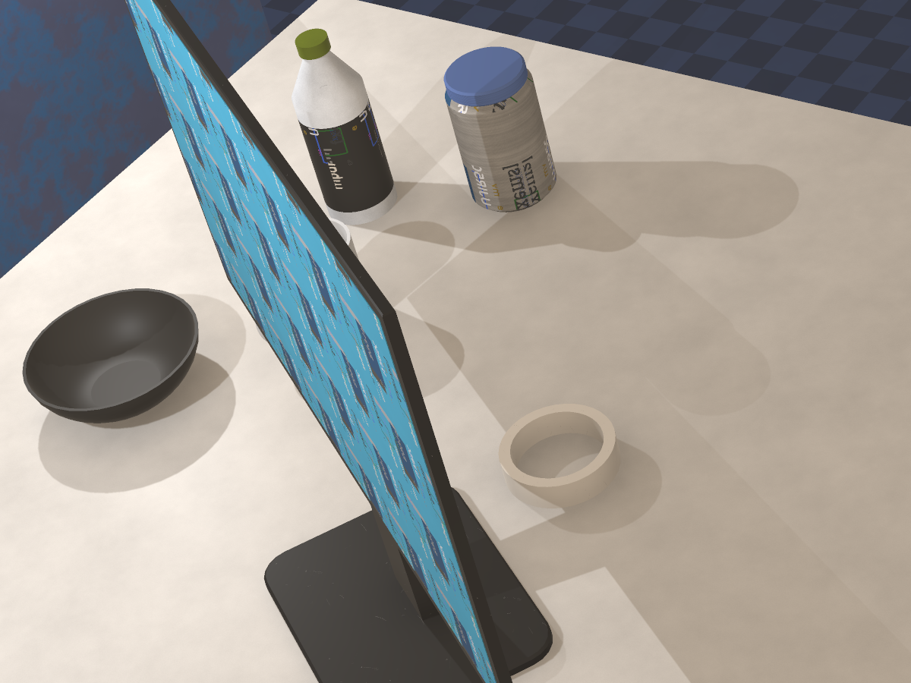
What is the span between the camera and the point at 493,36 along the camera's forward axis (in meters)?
2.389

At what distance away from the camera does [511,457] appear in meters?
1.882

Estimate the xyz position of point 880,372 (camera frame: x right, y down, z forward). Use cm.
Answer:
(34.1, 2.5, 188.9)

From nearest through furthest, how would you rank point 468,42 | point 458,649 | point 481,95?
point 458,649
point 481,95
point 468,42

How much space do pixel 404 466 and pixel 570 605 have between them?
374 mm

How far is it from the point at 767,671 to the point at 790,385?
0.301 meters

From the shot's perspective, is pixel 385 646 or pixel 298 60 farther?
pixel 298 60

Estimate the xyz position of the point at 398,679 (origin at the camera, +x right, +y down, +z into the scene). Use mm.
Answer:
(-42, 250, 1742)

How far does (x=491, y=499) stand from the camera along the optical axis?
1.879m

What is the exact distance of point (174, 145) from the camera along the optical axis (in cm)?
236.9

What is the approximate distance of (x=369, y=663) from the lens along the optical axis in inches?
69.33

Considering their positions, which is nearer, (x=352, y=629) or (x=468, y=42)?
(x=352, y=629)

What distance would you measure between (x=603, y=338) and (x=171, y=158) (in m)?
0.571

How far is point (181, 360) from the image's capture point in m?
2.083

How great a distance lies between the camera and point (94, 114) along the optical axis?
247.5 cm

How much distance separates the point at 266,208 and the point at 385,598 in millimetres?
413

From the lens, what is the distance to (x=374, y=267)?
2.143 m

